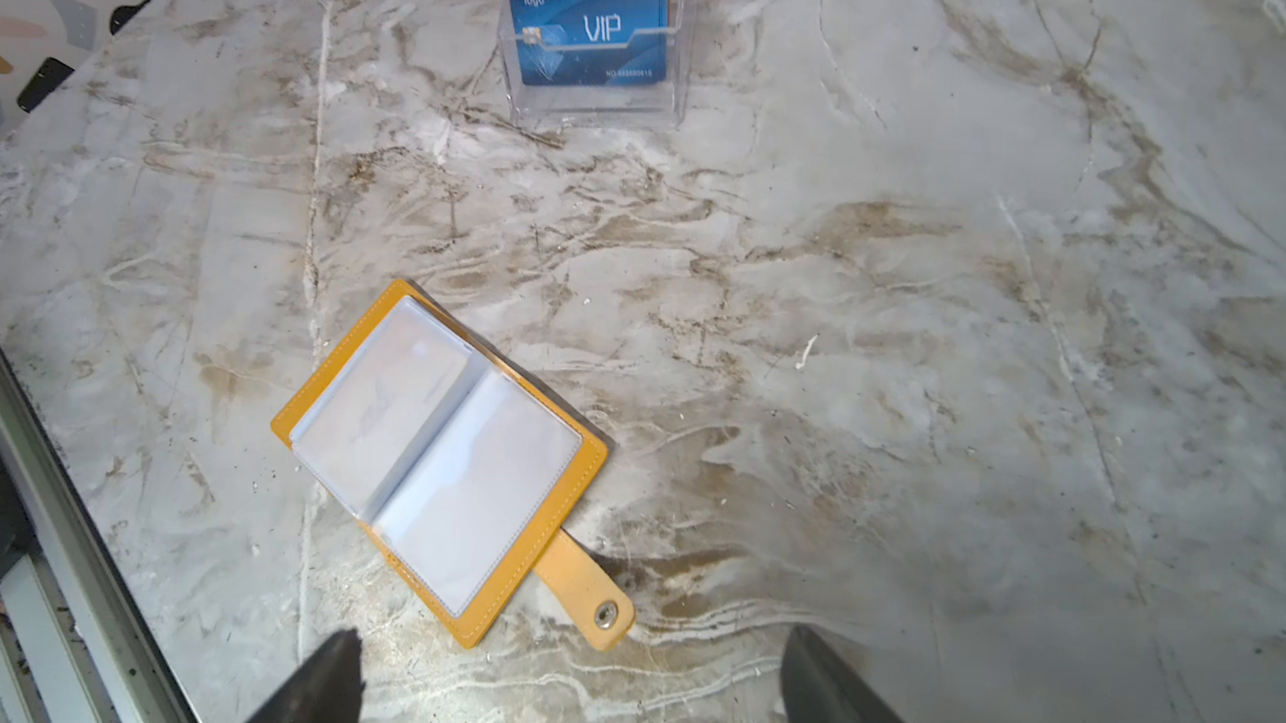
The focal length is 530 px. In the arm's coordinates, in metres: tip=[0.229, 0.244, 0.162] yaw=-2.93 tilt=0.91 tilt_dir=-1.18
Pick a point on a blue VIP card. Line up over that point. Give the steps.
Blue VIP card: pixel (588, 24)
Going straight down, the gripper lands at: (642, 631)
Offset right in the image ~ -0.007 m
Offset up in the image ~ 0.289 m
Image right, in the arm's axes = (cos(yaw), sin(yaw)) = (cos(-2.93), sin(-2.93)) = (-0.978, -0.210)
Image up, in the arm's axes = (-sin(yaw), cos(yaw)) = (0.210, -0.978)
Move = offset right * image right + offset up * image up = -0.007 * (-0.978, -0.210) + 0.289 * (0.210, -0.978) = (0.068, -0.281) m
Goal = tip + move = (0.229, 0.244) + (0.068, -0.281) = (0.297, -0.037) m
Length of the move = sqrt(0.068**2 + (-0.281)**2) = 0.289 m
Lined up already (within 0.02 m)? 0.289 >= 0.02, so no
